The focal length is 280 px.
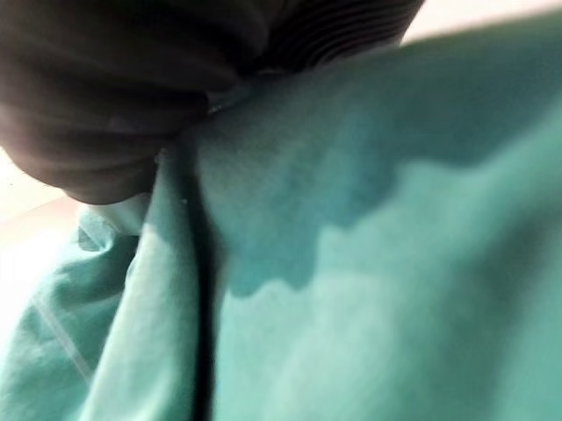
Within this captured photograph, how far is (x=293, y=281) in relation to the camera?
0.288 feet

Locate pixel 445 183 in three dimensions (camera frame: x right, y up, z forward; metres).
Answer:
(0.047, 0.010, 0.074)

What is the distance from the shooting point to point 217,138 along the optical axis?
0.088 metres

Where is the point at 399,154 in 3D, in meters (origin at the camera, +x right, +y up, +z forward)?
(0.035, 0.018, 0.074)

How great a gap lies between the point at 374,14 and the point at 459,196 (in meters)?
0.071

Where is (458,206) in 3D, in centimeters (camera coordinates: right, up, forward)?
(5.0, 0.4, 7.2)

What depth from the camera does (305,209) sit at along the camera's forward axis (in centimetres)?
8.2

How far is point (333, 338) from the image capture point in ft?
0.249

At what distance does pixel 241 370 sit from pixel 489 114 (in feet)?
0.311

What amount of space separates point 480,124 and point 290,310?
7.6 cm

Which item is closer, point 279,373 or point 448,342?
point 448,342

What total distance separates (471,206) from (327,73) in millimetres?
52

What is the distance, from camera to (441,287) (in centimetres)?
6.9

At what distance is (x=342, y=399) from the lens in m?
0.068

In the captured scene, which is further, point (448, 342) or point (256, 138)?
point (256, 138)

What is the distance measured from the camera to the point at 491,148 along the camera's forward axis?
7.0 cm

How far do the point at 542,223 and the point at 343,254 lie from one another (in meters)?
0.045

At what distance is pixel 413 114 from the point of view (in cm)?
7.5

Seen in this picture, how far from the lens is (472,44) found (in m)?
0.068

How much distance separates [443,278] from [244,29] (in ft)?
0.247
